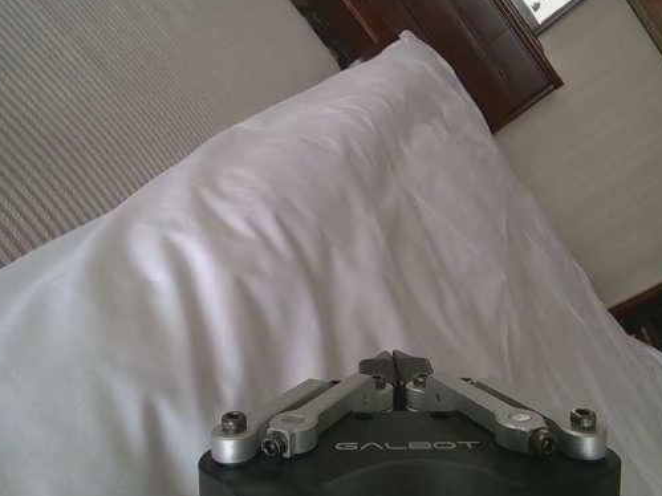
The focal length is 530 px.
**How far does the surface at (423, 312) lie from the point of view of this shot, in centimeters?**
45.8 centimeters

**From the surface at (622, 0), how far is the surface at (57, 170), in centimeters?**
318.7 centimeters

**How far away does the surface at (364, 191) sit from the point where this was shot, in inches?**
20.0 inches

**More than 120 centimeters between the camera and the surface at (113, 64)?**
no

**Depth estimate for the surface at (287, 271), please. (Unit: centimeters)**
34.1 centimeters

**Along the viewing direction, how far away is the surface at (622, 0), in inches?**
108.1 inches

